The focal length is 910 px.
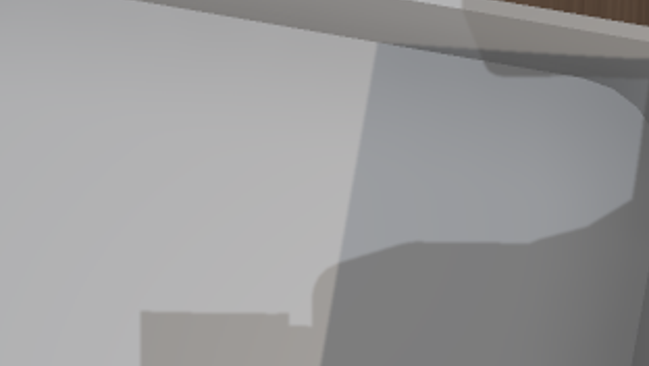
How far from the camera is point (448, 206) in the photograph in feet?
0.992

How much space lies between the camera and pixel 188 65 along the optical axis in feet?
0.954

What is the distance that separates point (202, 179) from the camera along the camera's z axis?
292 millimetres

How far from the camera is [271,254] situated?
29.5 cm

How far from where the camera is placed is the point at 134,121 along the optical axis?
0.288m

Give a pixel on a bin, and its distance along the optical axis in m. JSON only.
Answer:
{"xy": [215, 267], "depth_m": 0.292}
